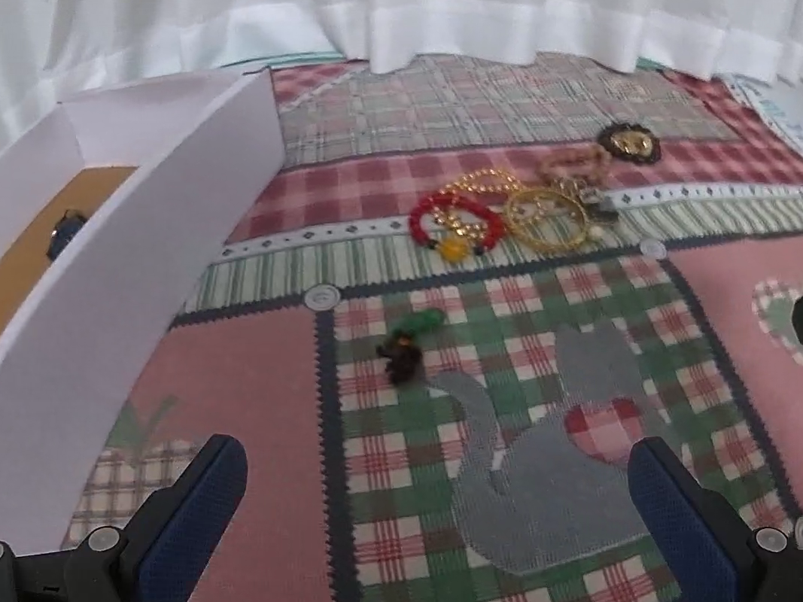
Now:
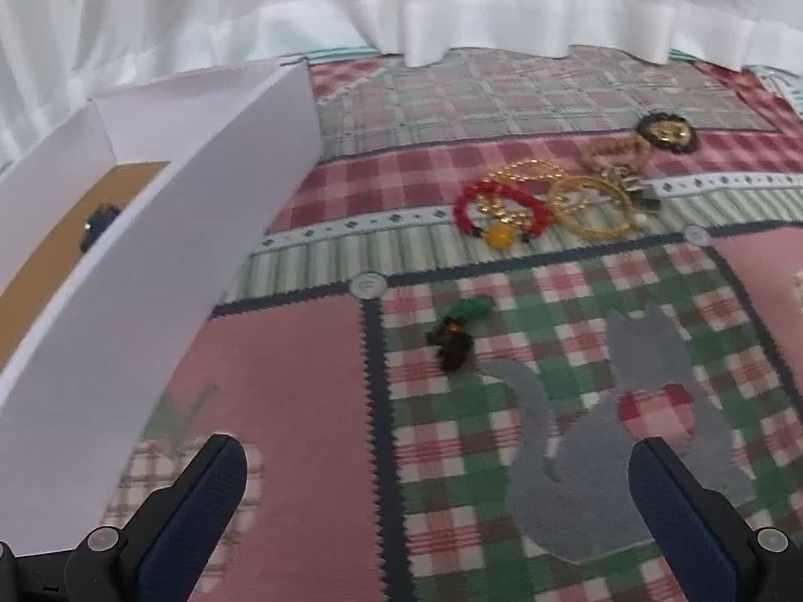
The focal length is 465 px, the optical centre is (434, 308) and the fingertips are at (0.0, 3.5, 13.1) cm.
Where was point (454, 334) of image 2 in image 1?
[404, 348]
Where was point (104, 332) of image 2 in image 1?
[68, 343]
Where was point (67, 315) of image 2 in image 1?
[37, 320]
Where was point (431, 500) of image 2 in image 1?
[379, 510]
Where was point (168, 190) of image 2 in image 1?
[137, 194]
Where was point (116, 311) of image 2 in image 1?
[80, 322]
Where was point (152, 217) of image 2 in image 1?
[120, 222]
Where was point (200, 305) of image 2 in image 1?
[161, 315]
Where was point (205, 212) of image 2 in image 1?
[166, 223]
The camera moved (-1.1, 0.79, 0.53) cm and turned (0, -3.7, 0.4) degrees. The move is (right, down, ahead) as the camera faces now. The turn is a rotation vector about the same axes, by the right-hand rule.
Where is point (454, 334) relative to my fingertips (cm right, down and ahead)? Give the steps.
Match in image 1: (404, 348)
Lens distortion: small
Corrected for the turn = (404, 348) rotated by (0, 3.7, -0.4) degrees = (434, 348)
Disparity in x = 434 - 454 = -20 px
Pixels from centre = 434 - 434 = 0 px
Depth = (focal length × move right - pixels from centre × move ahead) / disparity = (465 × (-1.1) - 0 × 0.53) / (-20) = (-511.5 - 0) / (-20) = -511.5 / (-20) = 25.6 cm
Right of the camera = (x - centre x) × depth / focal length = (454 - 434) × 25.6 / 465 = 1.1 cm
Down from the camera = (y - centre y) × depth / focal length = (334 - 308) × 25.6 / 465 = 1.4 cm
From the fingertips = (right, down, depth) - fingertips = (1.1, 1.4, 25.6) - (0.0, 3.5, 13.1) = (1.1, -2.1, 12.5) cm
Between the fingers? no
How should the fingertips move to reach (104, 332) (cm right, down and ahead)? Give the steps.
Match in image 1: (68, 343)
Lens distortion: too large to triangulate
Depth ≈ 19.6 cm
Right of the camera ≈ -17.1 cm
Down from the camera ≈ 1.3 cm
From the fingertips = (right, down, depth) - fingertips = (-17.1, 1.3, 19.6) - (0.0, 3.5, 13.1) = (-17.1, -2.2, 6.5) cm
Between the fingers? no
